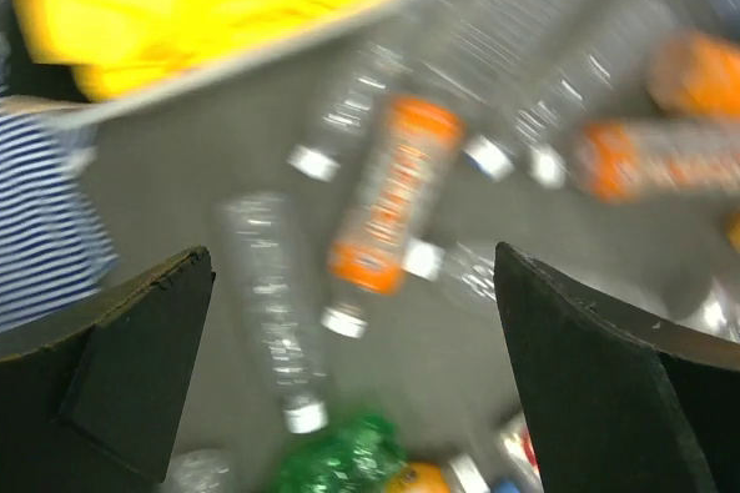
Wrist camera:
From the camera's view, which side of the green bottle at (356,454) should I push, right or left, to slide it toward the small orange bottle at (694,75)? Left
If a waterline drawn on the image rose steadily from its bottom edge, which of the green bottle at (356,454) or the small orange bottle at (694,75) would it reach last? The small orange bottle
To set a sponge in the same half of the image as the small orange bottle at (694,75), should the robot put it in the left or right half? Right
Scanning this photo from top to bottom, which of the small orange bottle at (694,75) or the green bottle at (356,454) do you reach last? The green bottle
